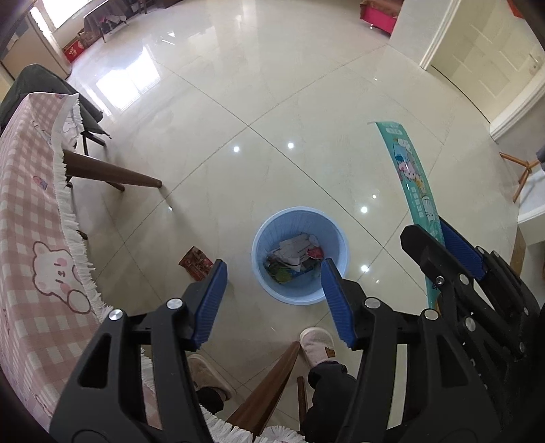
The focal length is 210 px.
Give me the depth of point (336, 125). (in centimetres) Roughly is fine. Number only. 91
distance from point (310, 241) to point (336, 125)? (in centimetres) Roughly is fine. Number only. 57
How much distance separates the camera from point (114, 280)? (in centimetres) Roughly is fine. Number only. 71
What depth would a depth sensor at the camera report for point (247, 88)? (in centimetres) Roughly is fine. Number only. 99
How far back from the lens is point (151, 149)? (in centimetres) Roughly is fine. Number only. 90
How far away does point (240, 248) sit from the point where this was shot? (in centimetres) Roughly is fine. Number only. 76
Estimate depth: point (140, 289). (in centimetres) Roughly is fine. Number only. 71
